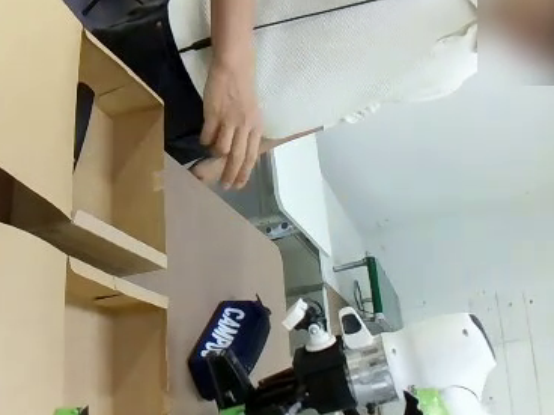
Along the viewing direction, how far away is the spot at pixel (529, 200), in cm? Write numbers in words.
Answer:
Three hundred ninety-eight centimetres.
Check: the spot at pixel (340, 6) nearer than 40 centimetres to camera? True or false?
Answer:
False.
Can you tell me whether the spot at pixel (512, 24) or the spot at pixel (383, 137) is closer to the camera?
Answer:
The spot at pixel (512, 24).
does the spot at pixel (360, 59) exceed 160 centimetres in distance from the camera
True or false?
Answer:
False.
How far is the spot at pixel (255, 199) to the spot at pixel (383, 137), in cm? Write numbers in words.
Answer:
One hundred eighty-seven centimetres.
